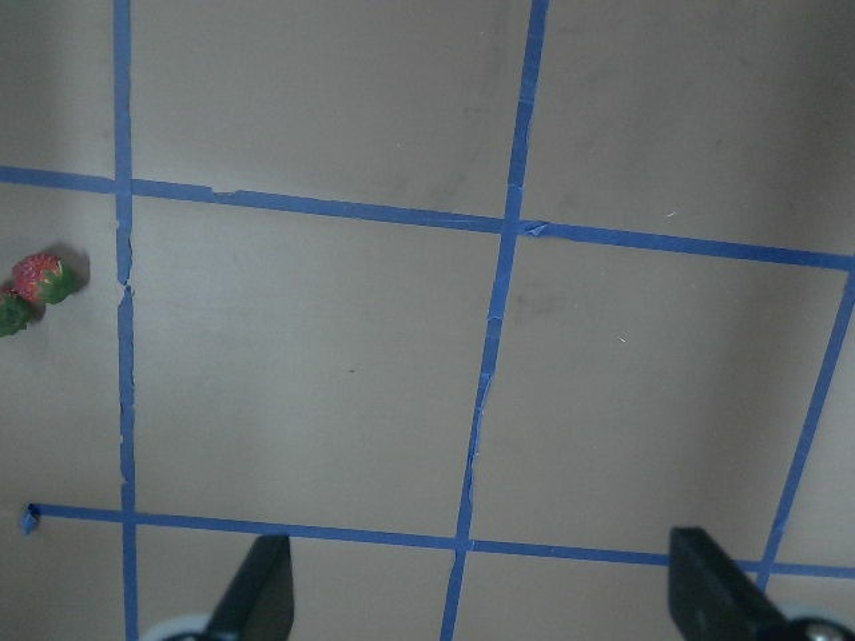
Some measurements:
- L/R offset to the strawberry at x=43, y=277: Left: 24.7 centimeters.
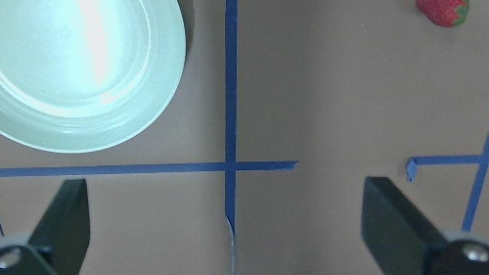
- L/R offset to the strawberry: Right: 17.3 centimeters.
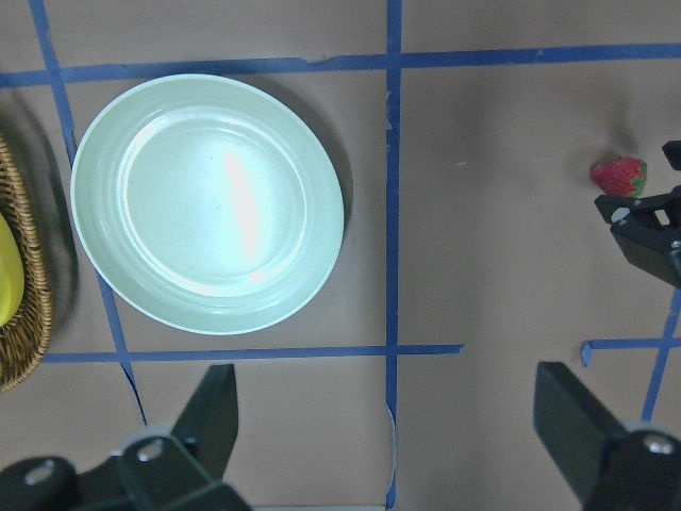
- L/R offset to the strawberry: Right: 17.5 centimeters.
